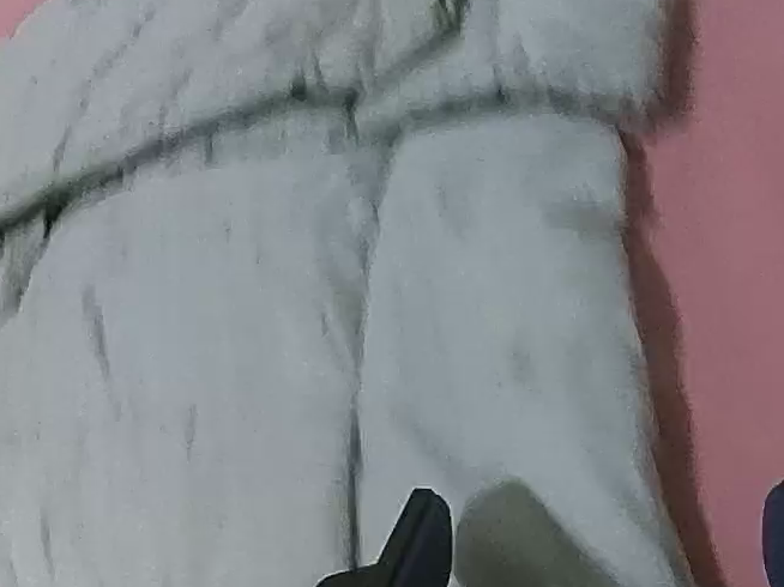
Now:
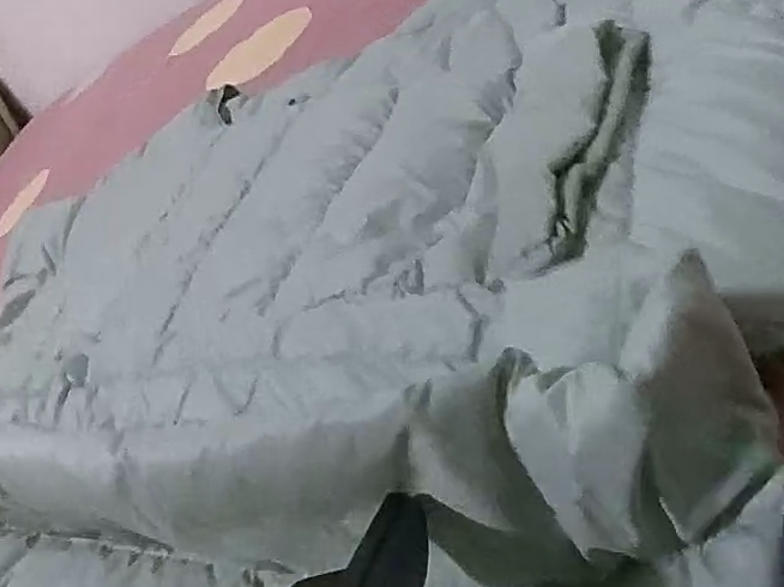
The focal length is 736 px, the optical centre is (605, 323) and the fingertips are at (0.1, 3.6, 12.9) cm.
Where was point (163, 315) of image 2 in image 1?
[58, 139]
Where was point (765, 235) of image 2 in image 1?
[610, 21]
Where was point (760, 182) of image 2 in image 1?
out of view
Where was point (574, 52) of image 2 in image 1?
out of view
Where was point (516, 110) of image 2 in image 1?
out of view
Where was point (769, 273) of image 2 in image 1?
[613, 48]
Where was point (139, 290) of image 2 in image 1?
[29, 128]
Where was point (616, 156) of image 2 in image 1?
out of view
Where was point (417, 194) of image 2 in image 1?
[308, 15]
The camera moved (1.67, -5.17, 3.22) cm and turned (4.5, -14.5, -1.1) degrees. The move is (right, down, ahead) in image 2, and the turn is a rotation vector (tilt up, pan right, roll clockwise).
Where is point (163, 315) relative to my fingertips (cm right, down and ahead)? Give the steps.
Same point in image 1: (58, 139)
Lens distortion: too large to triangulate
Estimated depth ≈ 24.3 cm
Right of the camera ≈ -16.8 cm
Down from the camera ≈ -0.3 cm
From the fingertips = (right, down, depth) - fingertips = (-16.8, -0.3, 24.3) - (0.1, 3.6, 12.9) = (-16.9, -3.9, 11.4) cm
Would closing now pinch that exact spot? no
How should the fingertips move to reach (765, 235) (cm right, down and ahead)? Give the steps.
Same point in image 1: (610, 21)
Lens distortion: too large to triangulate
Estimated depth ≈ 17.0 cm
Right of the camera = (x - centre x) * depth / focal length = (765 - 605) * 17.0 / 736 = 3.7 cm
Down from the camera = (y - centre y) * depth / focal length = (235 - 323) * 17.0 / 736 = -2.0 cm
From the fingertips = (right, down, depth) - fingertips = (3.7, -2.0, 17.0) - (0.1, 3.6, 12.9) = (3.6, -5.6, 4.1) cm
Would closing now pinch that exact spot? no
